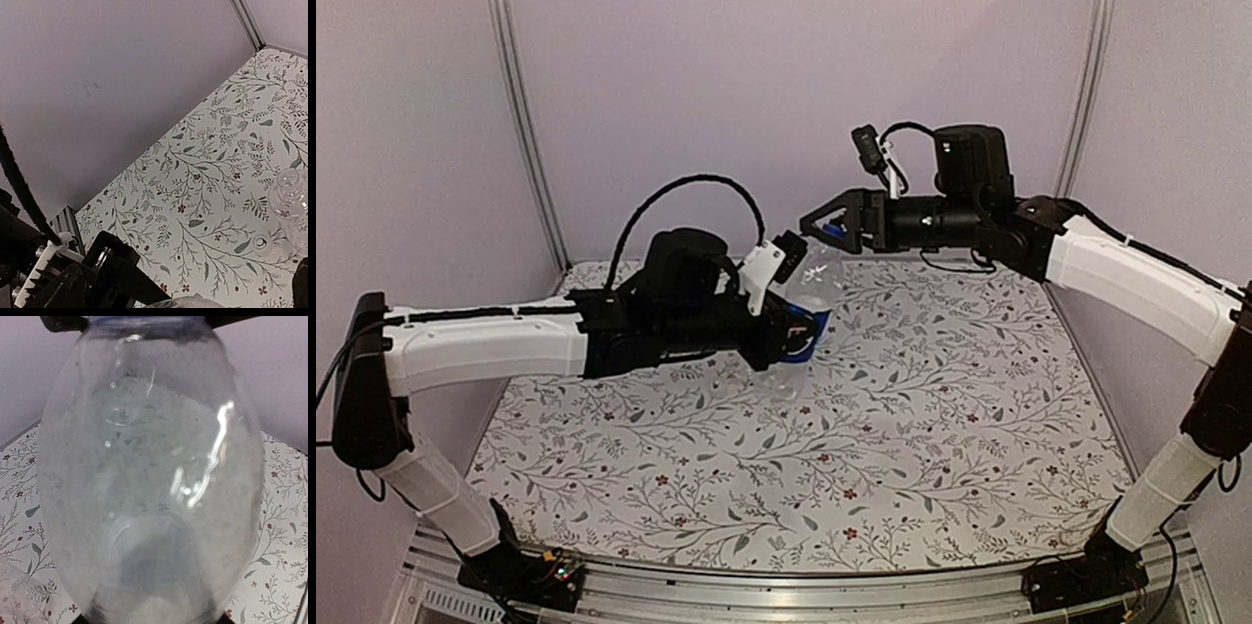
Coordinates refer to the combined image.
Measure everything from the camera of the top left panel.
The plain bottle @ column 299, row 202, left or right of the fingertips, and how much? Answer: Roughly 5.0 in right.
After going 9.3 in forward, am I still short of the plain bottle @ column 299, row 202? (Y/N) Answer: N
